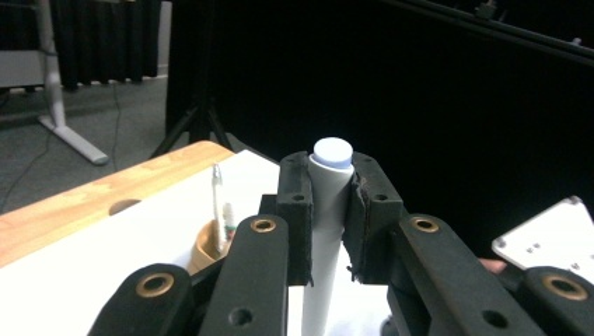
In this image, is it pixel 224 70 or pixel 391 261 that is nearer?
pixel 391 261

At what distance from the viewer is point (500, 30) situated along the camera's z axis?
34.07 inches

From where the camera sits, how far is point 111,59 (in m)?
2.029

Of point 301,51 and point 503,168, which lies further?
point 301,51

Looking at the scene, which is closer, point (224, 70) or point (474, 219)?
point (474, 219)

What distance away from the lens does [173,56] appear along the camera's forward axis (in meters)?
1.359

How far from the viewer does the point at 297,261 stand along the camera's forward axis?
8.0cm

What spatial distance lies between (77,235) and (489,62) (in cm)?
106.4

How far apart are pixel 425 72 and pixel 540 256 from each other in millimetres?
902

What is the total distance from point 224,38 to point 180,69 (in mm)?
251

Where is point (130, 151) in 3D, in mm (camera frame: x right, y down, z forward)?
(-830, -79, 1523)

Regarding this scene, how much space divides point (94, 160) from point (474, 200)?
1.565m

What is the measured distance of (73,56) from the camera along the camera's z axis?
1.818 meters

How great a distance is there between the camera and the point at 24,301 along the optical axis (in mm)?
268

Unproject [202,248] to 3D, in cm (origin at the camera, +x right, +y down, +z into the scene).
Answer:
(-8.9, 7.8, 29.0)

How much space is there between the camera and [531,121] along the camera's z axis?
884mm

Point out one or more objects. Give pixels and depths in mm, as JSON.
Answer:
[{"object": "white pen", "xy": [322, 237], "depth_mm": 102}]

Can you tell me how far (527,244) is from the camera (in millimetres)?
211
